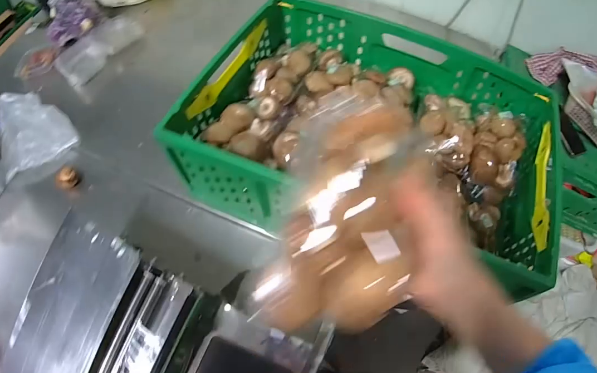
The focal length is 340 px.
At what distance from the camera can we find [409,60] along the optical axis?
681 millimetres

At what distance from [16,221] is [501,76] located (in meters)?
1.192

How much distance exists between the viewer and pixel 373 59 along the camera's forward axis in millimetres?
681

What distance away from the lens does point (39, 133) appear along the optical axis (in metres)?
0.693

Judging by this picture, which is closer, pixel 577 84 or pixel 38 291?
pixel 38 291

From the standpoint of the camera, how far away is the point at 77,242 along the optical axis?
446mm

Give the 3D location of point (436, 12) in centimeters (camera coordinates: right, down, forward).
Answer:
(43.4, -56.1, 92.9)

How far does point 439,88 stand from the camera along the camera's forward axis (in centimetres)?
67.3

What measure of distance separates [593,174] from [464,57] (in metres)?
0.558

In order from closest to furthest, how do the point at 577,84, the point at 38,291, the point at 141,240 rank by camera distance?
the point at 38,291, the point at 141,240, the point at 577,84

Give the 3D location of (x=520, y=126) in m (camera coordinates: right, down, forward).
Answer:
(0.456, -0.128, 0.588)

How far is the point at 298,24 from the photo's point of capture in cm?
67.8

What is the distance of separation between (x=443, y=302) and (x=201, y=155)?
1.205 feet

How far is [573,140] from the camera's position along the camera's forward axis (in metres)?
0.706

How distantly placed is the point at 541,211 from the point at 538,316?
1.023 m

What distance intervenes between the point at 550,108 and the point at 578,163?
0.324 metres

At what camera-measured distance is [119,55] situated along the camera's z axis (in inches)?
33.69

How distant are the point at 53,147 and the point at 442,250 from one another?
89.8 cm

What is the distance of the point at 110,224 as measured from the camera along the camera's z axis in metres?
0.639

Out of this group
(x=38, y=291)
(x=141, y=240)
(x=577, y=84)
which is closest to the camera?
(x=38, y=291)

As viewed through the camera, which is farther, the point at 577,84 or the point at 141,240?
the point at 577,84

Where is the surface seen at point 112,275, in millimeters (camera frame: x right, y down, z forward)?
(-269, 125, 426)
